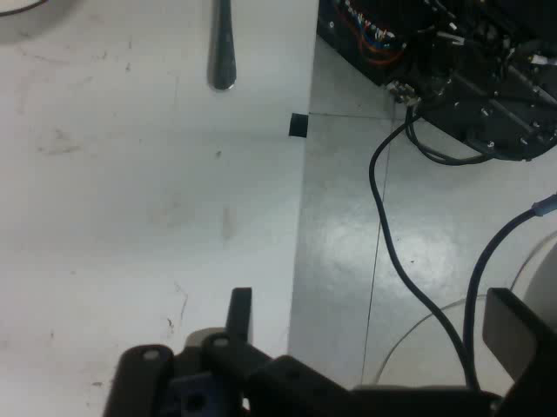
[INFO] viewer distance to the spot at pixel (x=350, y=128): 102 cm
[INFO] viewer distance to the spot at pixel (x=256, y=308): 46 cm
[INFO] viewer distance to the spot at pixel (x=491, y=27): 78 cm
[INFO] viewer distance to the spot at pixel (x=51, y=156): 42 cm
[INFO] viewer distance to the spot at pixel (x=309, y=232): 105 cm
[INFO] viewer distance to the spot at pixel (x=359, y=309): 108 cm
